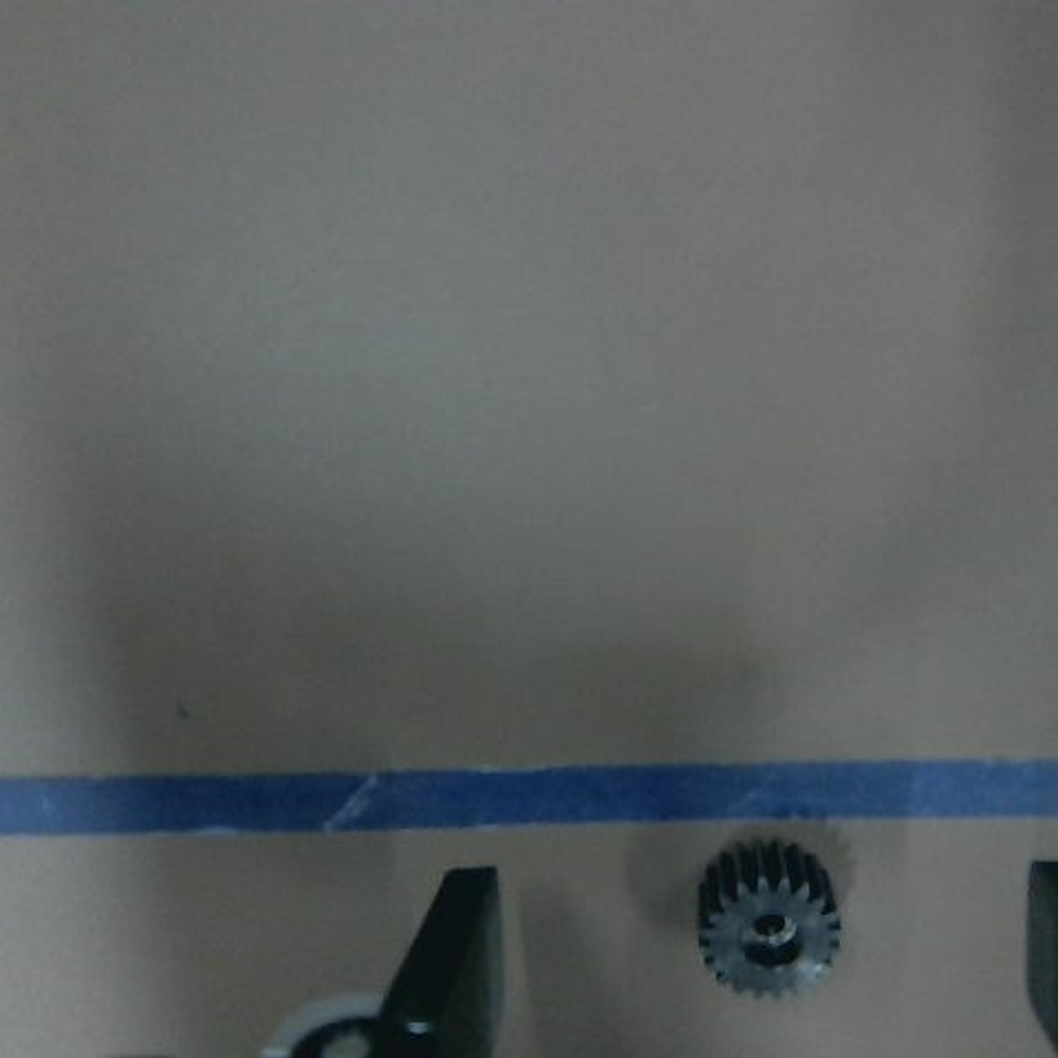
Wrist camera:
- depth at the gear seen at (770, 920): 0.16 metres
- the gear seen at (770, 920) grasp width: 0.02 metres
